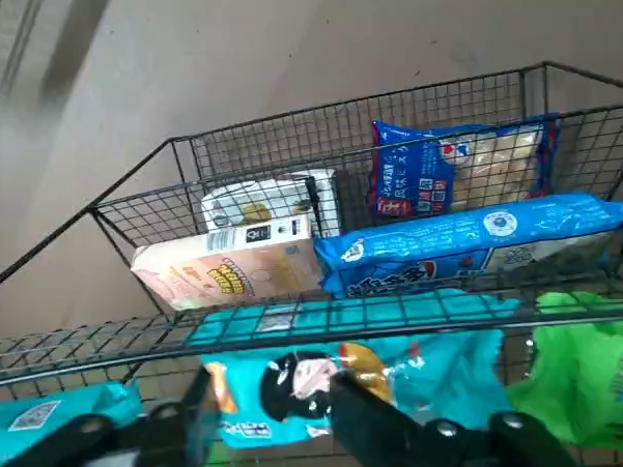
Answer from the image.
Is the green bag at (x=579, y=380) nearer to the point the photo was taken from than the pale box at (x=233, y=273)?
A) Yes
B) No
A
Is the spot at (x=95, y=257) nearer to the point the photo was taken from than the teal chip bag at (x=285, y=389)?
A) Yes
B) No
B
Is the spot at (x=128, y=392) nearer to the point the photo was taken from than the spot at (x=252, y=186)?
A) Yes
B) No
A
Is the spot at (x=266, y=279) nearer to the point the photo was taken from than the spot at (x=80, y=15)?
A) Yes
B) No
A
